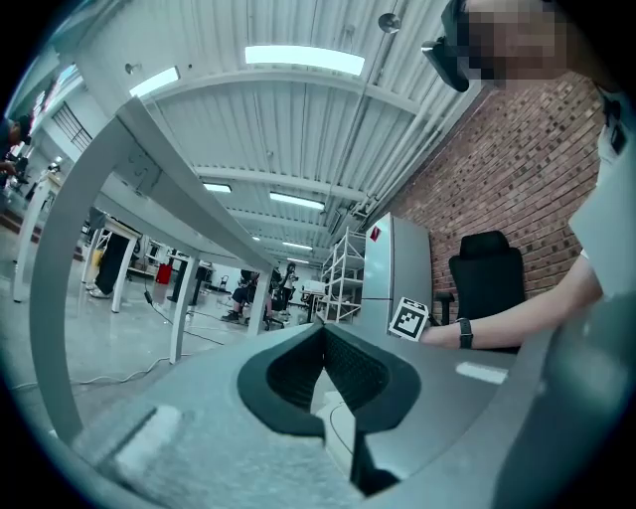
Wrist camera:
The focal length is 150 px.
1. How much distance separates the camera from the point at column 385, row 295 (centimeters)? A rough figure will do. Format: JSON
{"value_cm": 119}
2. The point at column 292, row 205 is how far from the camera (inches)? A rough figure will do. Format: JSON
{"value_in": 151}
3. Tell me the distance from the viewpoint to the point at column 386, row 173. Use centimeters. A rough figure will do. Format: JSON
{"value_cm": 203}
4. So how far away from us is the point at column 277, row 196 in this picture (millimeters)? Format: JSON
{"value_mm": 2958}
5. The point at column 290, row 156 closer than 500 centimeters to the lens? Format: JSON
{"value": true}
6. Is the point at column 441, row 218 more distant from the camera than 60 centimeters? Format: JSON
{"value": true}
